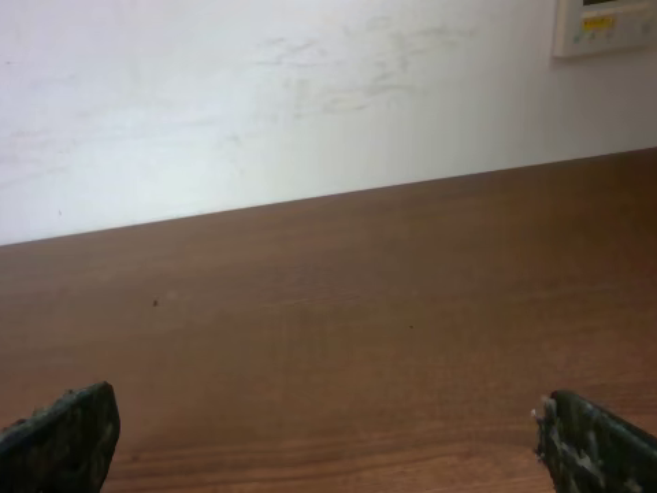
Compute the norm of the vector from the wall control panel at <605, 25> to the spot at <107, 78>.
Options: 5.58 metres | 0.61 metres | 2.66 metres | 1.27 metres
0.61 metres
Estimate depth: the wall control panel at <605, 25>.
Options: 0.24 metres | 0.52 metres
0.52 metres
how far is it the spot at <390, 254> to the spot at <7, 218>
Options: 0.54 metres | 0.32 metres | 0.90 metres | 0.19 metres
0.54 metres
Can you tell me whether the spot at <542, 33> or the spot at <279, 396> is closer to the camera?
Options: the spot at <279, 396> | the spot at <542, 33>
the spot at <279, 396>
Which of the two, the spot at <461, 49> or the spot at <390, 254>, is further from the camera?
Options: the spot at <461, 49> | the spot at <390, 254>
the spot at <461, 49>
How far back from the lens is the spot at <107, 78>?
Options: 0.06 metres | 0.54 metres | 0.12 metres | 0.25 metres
0.54 metres
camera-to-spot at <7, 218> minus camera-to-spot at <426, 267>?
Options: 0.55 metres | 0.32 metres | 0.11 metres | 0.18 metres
0.18 metres
